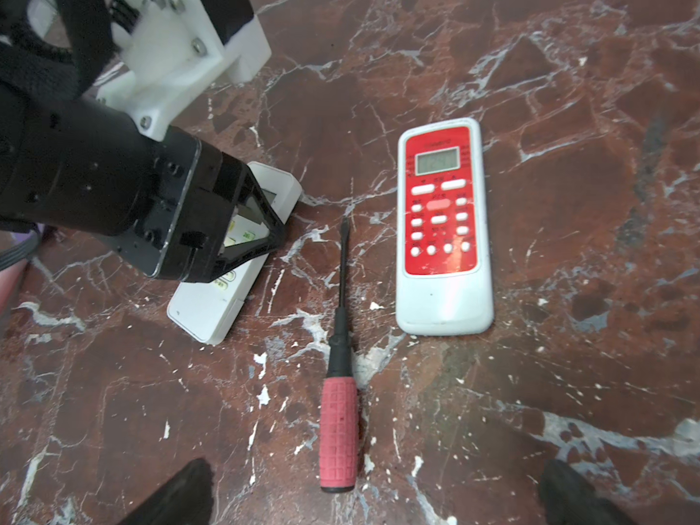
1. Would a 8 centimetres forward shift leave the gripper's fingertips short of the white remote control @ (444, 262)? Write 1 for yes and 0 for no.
1
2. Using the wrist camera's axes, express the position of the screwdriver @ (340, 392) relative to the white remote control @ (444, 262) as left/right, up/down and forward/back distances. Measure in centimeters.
5.9 centimetres to the left, then 6.9 centimetres down, then 0.3 centimetres back
